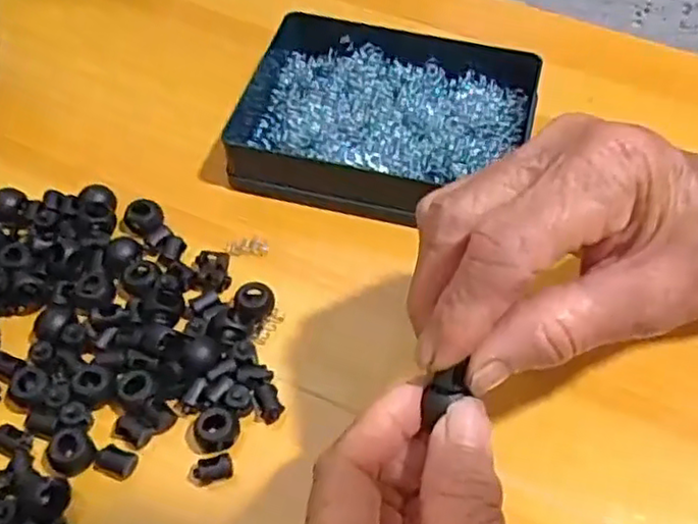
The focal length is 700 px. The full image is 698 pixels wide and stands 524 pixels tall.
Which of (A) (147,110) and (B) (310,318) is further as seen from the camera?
(A) (147,110)

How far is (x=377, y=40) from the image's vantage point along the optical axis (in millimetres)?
397

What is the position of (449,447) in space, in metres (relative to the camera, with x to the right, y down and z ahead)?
(0.030, 0.056, 0.208)

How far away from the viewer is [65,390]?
29.2cm

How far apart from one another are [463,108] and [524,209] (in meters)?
0.193

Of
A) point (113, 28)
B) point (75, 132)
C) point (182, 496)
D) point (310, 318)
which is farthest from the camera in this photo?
point (113, 28)

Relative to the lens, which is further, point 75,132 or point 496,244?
point 75,132

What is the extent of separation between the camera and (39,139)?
0.392 meters

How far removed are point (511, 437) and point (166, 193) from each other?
0.688 ft

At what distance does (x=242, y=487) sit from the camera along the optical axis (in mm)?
281

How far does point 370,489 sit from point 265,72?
26.8 centimetres

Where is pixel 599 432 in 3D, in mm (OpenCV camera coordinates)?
(104, 71, 285)

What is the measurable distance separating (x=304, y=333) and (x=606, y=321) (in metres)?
0.148

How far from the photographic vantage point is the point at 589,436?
284 mm

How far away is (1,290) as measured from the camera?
12.39 inches

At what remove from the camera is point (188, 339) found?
30.3 centimetres

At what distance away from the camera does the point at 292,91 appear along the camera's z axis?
15.42 inches

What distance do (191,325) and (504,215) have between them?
166 mm

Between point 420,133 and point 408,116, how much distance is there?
13 millimetres

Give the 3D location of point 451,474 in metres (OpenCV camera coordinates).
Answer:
(0.030, 0.062, 0.202)

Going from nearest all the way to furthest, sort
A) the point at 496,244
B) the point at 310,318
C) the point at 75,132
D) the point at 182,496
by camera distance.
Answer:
the point at 496,244 → the point at 182,496 → the point at 310,318 → the point at 75,132

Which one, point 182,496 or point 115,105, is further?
point 115,105

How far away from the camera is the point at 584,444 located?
282mm
